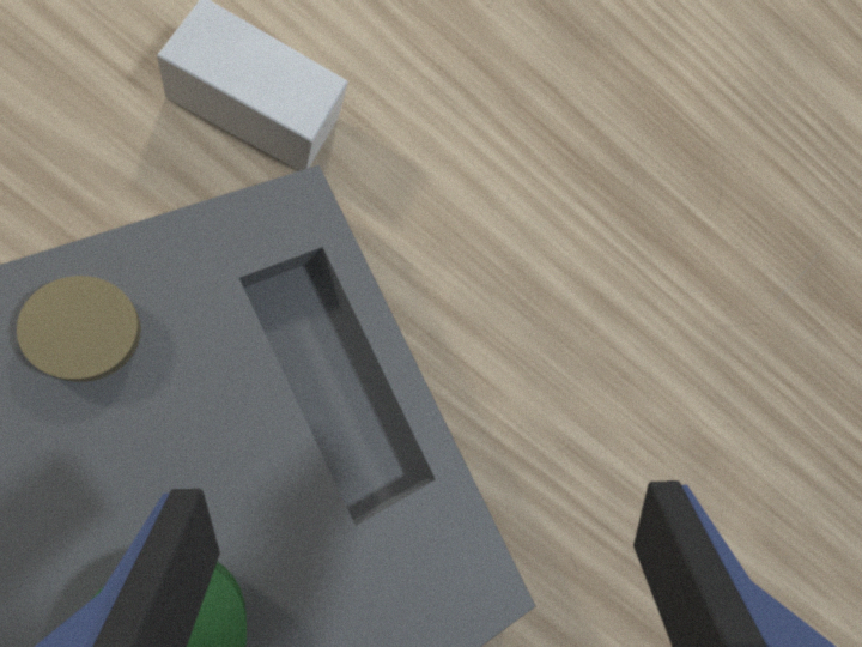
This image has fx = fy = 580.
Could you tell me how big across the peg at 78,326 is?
3.0 centimetres
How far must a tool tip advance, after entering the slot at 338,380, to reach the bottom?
1.3 centimetres
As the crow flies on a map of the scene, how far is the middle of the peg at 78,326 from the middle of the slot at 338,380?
7.6 centimetres
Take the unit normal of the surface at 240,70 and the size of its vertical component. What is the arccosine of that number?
0°
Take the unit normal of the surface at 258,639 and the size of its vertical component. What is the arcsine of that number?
90°
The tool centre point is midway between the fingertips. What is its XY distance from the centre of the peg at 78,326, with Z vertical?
9.7 centimetres
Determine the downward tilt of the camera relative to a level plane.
68°
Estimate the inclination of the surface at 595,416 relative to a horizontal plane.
0°
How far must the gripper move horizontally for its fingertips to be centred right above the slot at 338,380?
3.9 centimetres
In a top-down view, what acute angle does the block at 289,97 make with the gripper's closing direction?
24°
